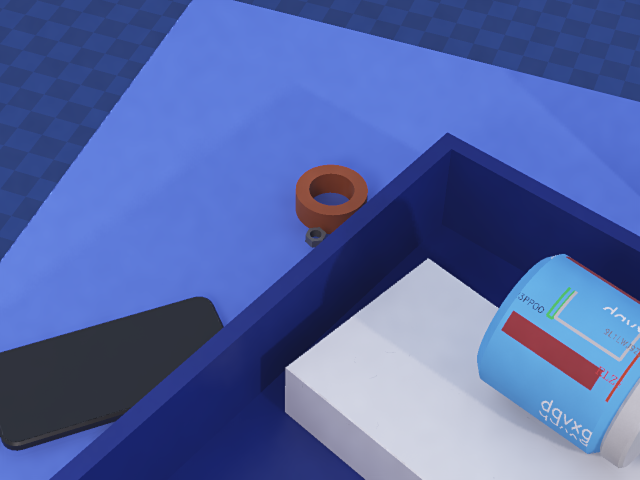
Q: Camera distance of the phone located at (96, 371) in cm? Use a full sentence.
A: In this image, the depth of the phone located at (96, 371) is roughly 84.7 centimetres.
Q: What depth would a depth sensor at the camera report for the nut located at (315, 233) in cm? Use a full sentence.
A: The nut located at (315, 233) is at a depth of 94.1 centimetres.
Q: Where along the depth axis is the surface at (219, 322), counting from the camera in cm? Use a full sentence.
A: The range from the camera to the surface at (219, 322) is 87.7 centimetres.
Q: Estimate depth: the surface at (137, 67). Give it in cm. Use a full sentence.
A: The surface at (137, 67) appears at a camera distance of 226.8 centimetres.
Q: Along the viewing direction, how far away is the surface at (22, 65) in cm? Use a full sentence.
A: From where the picture was taken, the surface at (22, 65) is about 226.4 centimetres away.
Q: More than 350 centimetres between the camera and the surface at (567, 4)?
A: no
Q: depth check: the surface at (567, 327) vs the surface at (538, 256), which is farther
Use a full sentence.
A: Out of the surface at (567, 327) and the surface at (538, 256), the one further from the camera is the surface at (538, 256).
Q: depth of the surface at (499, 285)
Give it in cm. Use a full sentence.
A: In this image, the depth of the surface at (499, 285) is roughly 91.3 centimetres.
